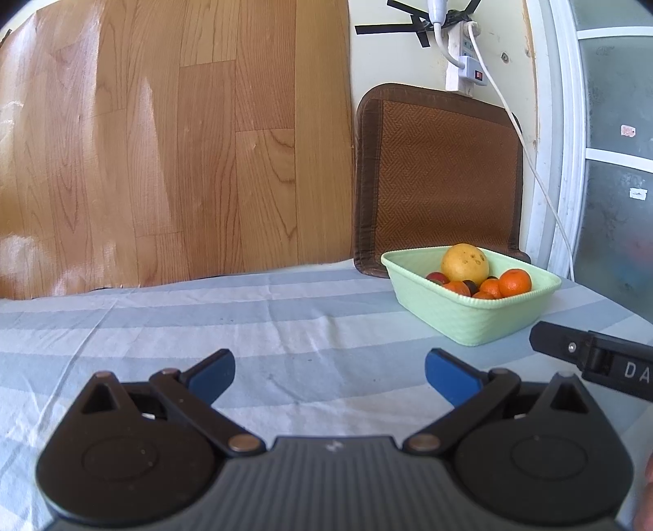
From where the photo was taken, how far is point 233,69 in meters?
0.356

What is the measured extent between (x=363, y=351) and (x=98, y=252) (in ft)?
1.479

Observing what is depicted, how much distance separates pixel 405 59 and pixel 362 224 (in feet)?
1.005

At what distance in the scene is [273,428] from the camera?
17.5cm

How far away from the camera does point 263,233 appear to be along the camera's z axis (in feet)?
1.523

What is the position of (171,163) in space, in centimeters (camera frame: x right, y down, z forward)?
(-24.3, -17.6, 38.5)

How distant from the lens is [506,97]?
0.472 meters

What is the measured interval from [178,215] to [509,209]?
0.622 m

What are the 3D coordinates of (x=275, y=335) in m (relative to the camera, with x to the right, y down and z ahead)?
(-0.055, 0.051, 0.281)

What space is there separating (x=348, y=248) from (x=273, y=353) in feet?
0.943

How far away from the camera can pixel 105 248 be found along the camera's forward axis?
1.298ft

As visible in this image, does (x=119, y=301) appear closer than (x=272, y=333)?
No

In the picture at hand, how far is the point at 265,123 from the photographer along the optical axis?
1.314 ft

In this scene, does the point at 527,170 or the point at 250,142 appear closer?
the point at 250,142

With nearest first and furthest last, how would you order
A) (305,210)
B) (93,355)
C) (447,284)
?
(93,355) → (447,284) → (305,210)

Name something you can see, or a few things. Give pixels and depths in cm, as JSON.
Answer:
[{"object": "pale green basket", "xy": [465, 319], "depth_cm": 24.2}, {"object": "wood-grain panel", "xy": [163, 143], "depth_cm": 37.1}, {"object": "brown woven mat", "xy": [441, 176], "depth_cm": 48.4}, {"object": "yellow pear", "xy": [465, 262], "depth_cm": 34.6}]

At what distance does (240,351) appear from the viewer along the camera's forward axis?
25.4cm

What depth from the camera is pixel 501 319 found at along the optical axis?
24.3 centimetres
